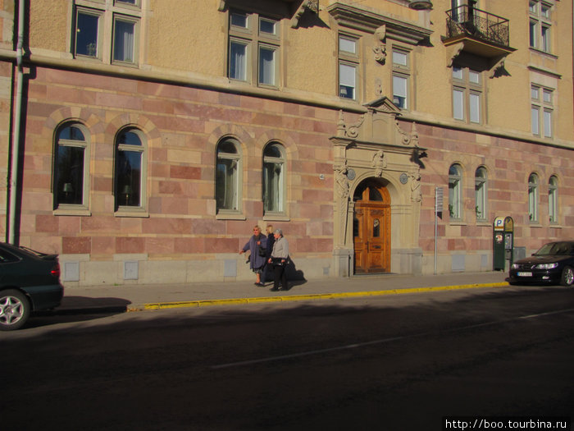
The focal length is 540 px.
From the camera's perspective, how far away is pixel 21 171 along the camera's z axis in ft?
45.8

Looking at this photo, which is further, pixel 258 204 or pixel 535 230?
pixel 535 230

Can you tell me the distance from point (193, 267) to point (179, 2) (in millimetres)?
7910

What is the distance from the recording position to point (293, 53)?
1823 cm

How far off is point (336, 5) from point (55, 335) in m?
14.6

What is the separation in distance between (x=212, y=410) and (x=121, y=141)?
11971 mm

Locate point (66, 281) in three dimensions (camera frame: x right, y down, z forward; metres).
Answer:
(-5.83, 1.74, 14.34)

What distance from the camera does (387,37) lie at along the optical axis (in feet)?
66.9

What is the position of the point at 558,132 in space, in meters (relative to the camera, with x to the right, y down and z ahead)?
(13.17, -4.02, 26.34)

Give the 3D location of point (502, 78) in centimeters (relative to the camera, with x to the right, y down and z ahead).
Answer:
(953, -606, 2400)

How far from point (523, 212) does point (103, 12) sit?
1900 centimetres

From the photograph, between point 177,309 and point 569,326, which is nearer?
point 569,326

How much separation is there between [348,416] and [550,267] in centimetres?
1455

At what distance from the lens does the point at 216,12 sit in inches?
662

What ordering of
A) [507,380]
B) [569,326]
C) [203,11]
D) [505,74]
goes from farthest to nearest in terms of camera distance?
1. [505,74]
2. [203,11]
3. [569,326]
4. [507,380]

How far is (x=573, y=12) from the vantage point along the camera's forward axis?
2709cm

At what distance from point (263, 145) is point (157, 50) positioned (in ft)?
14.1

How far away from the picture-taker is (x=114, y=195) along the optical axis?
49.9 ft

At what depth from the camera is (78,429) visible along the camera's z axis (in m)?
4.50

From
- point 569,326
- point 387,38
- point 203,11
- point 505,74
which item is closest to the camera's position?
point 569,326

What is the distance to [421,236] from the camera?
20.7 meters

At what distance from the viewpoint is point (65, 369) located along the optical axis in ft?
21.4
